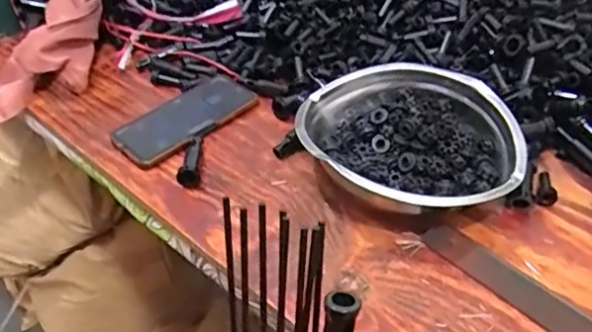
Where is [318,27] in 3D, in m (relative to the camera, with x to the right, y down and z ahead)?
(0.028, -0.176, 0.720)

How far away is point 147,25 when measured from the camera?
0.80 meters

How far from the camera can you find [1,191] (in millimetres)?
1034

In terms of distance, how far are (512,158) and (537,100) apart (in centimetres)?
11.3

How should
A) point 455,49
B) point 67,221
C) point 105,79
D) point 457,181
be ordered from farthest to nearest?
1. point 67,221
2. point 105,79
3. point 455,49
4. point 457,181

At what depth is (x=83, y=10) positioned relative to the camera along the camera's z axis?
0.72 metres

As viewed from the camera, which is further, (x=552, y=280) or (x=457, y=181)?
(x=457, y=181)

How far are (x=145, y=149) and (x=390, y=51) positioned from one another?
32.2cm

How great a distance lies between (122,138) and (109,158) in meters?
0.03

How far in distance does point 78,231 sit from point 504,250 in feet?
2.37

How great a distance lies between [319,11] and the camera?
736 millimetres

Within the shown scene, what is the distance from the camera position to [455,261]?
1.627 feet

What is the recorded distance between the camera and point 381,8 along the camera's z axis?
0.75 meters

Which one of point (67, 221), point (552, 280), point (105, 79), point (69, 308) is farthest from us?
point (69, 308)

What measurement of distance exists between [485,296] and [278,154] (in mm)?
256

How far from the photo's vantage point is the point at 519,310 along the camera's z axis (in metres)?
0.46

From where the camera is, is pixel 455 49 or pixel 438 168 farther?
pixel 455 49

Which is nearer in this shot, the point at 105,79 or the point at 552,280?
the point at 552,280

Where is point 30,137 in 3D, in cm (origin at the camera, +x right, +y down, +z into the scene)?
(-47.0, -5.0, 100.4)

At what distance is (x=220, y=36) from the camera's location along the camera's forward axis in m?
0.78

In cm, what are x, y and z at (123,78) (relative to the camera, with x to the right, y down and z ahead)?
(-22.9, -11.6, 75.3)

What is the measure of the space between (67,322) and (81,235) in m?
0.28

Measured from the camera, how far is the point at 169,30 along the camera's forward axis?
2.592ft
